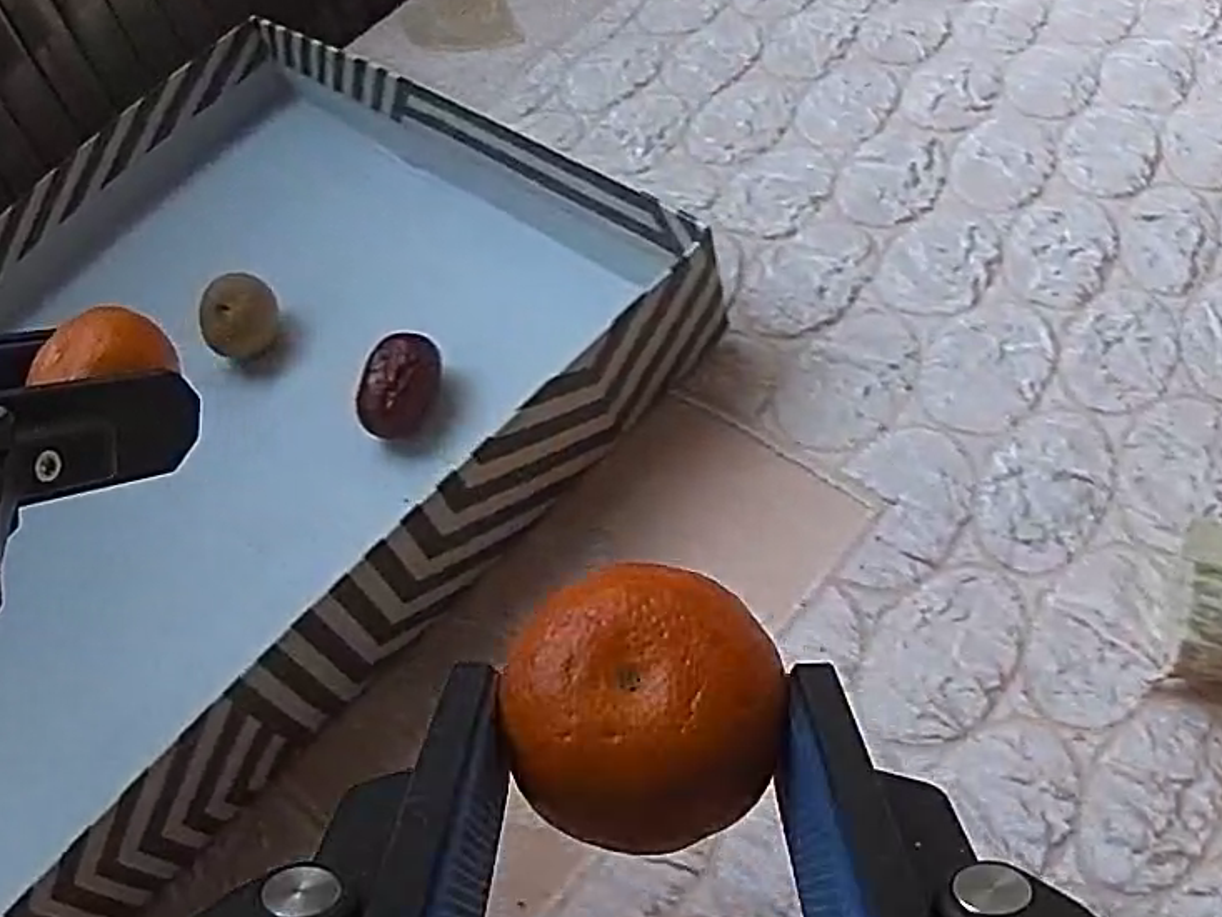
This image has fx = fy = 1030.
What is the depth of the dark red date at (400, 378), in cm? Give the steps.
True size ≈ 2.7 cm
Opposite edges: (383, 439), (413, 334)
Size in pixels = √((413 − 383)² + (439 − 334)²) = 109 px
Depth = focal length × true size ÷ size in pixels = 1030 × 2.7 ÷ 109 = 25.5 cm
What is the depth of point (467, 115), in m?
0.279
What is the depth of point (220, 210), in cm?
33.4
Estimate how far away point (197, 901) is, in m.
0.201
